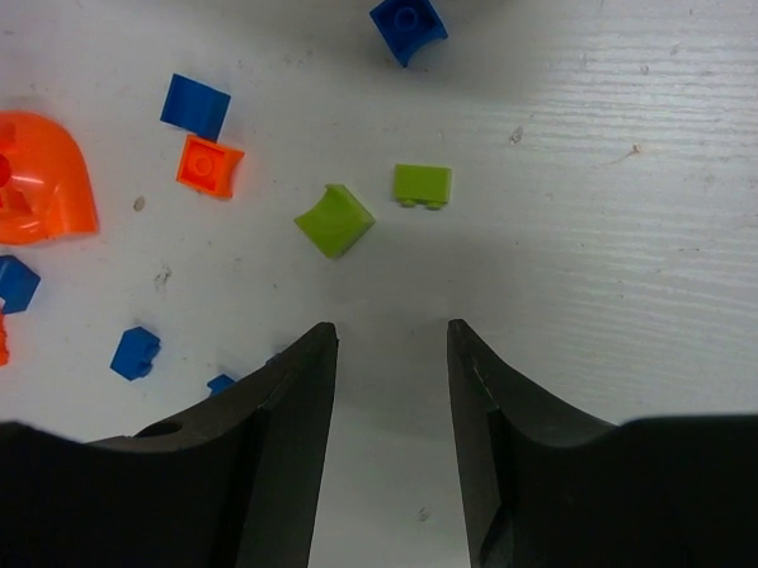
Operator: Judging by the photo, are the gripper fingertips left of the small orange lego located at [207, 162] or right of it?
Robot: right
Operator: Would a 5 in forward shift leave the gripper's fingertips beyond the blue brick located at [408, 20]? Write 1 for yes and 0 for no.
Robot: 1
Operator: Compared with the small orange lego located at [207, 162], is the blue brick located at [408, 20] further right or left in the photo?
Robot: right
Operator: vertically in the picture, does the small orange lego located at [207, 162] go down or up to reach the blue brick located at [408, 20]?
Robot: up
